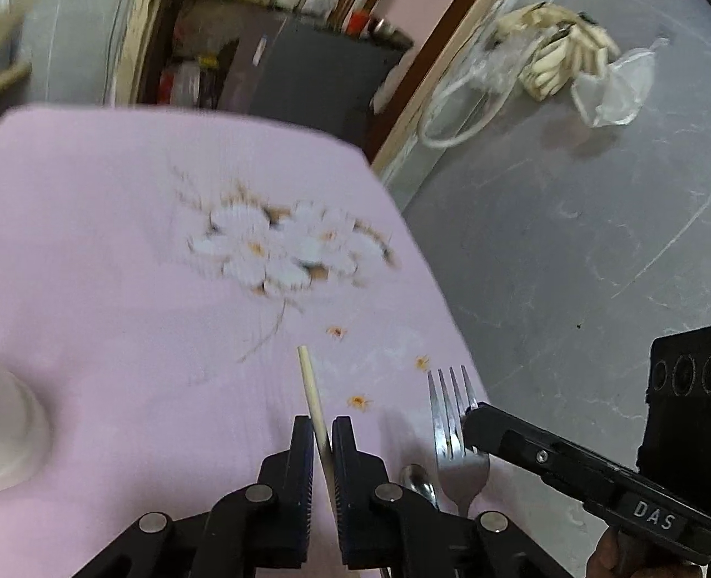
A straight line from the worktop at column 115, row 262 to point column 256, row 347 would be 11.4 cm long.
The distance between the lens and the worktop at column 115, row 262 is 18.5 cm.
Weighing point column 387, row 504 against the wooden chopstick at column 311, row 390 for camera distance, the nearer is point column 387, row 504.
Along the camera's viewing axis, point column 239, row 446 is 15.2 cm out.
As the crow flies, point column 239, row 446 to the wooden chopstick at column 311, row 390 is 6.1 cm.
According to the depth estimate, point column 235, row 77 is 112.1 cm from the camera.
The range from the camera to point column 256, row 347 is 19.6 cm.
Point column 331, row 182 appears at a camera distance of 37.4 cm.
